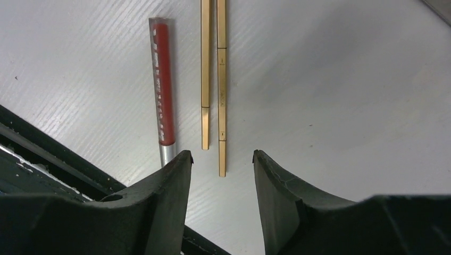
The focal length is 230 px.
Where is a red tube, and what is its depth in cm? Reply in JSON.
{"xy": [157, 23], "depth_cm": 14.3}
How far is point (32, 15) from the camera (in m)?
0.151
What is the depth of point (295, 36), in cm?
15.2
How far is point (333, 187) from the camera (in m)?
0.219
